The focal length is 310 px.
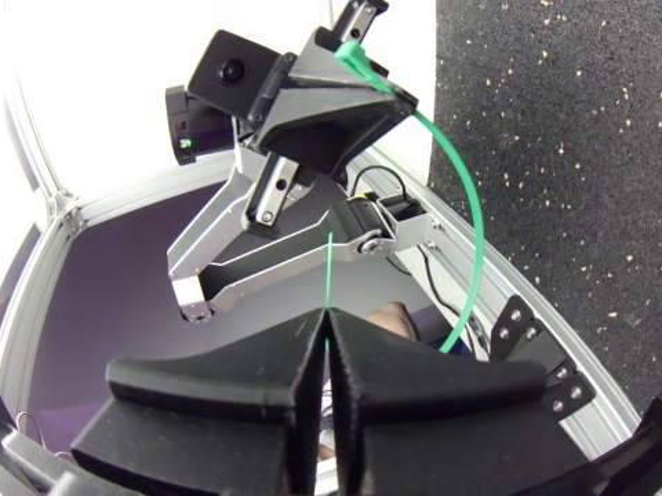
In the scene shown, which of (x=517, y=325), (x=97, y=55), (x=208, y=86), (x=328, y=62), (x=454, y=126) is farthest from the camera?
(x=97, y=55)

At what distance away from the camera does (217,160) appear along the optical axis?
680 millimetres

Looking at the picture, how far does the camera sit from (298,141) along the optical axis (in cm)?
14.7

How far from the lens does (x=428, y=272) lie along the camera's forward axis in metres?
0.566

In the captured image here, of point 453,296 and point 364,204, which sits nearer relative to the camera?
point 364,204

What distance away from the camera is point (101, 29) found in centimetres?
39.9

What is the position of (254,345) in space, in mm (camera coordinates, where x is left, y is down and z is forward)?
(17, 21, 65)

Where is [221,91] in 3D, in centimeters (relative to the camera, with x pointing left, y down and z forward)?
(6.4, -9.0, 15.7)

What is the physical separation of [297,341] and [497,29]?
0.334m

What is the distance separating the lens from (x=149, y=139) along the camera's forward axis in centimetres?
61.3

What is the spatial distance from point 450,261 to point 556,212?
0.195 m

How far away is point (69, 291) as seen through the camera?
820 mm

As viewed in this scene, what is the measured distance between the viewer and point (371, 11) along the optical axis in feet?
0.480

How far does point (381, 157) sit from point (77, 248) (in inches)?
44.03

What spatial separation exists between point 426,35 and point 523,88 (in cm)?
18.2

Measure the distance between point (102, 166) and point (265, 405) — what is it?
81.0cm

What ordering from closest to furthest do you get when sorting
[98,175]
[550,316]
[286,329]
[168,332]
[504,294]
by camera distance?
[286,329], [550,316], [504,294], [98,175], [168,332]

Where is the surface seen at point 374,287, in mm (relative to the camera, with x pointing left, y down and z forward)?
(-214, 195, 1530)

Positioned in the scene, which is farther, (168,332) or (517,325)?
(168,332)

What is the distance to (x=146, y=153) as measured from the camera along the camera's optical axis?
63.1 cm

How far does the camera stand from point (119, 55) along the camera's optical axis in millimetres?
459

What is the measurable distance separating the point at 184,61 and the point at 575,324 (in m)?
0.805

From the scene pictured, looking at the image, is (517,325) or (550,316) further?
(517,325)
